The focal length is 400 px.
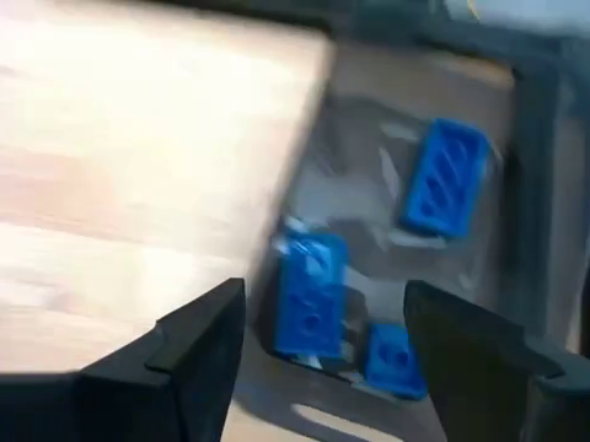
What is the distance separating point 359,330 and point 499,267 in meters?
0.10

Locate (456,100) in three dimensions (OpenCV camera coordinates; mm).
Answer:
(104, -78, 255)

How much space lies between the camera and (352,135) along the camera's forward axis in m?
0.26

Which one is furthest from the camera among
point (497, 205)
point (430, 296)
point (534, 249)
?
point (497, 205)

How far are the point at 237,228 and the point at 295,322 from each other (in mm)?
91

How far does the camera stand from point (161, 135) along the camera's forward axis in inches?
9.87

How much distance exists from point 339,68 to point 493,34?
98mm

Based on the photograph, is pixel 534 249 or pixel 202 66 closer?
pixel 534 249

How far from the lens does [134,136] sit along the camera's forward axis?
25.0cm

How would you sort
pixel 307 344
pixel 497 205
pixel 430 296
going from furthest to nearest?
1. pixel 497 205
2. pixel 307 344
3. pixel 430 296

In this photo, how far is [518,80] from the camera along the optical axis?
255mm

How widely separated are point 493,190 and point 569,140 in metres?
0.05

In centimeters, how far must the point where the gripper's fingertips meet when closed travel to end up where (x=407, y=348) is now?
12.1

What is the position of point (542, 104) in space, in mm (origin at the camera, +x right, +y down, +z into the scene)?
(153, -72, 244)

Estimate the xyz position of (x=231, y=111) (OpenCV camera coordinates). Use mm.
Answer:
(-41, -71, 255)

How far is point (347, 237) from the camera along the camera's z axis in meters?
0.25

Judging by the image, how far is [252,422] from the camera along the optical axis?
228 mm

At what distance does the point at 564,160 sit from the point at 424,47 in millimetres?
110

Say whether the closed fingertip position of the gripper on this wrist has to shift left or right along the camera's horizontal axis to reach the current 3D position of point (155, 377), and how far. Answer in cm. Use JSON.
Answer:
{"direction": "left", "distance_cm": 2.9}

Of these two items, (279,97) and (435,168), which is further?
(279,97)

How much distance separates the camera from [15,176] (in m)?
0.24

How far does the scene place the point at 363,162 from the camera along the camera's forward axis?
25.3 cm

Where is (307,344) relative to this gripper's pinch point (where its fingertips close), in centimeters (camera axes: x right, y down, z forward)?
(-0.4, 3.3, 5.9)

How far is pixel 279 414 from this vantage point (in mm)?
230

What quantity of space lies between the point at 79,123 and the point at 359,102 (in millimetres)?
180

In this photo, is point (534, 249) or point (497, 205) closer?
point (534, 249)

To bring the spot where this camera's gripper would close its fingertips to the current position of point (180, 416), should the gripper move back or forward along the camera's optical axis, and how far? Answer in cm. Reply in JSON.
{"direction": "back", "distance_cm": 5.0}
